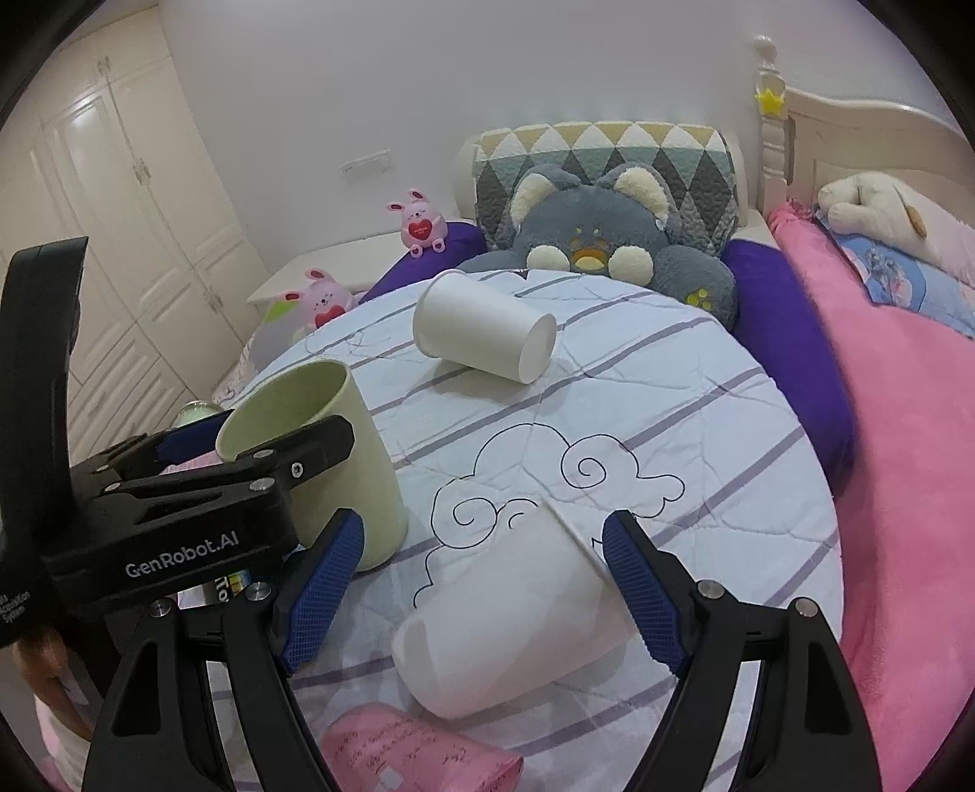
Looking through the camera, the striped cloth is about 221 mm away.
In the real world, the longest dimension of the white paper cup @ x=475, y=325 is about 101 mm.
Relative to the camera, the white paper cup @ x=475, y=325 sits at a depth of 245 mm.
The true width of the white paper cup @ x=475, y=325 is 56 mm.
Seen from the camera, the green cup @ x=320, y=388 lies at a depth of 180 mm.
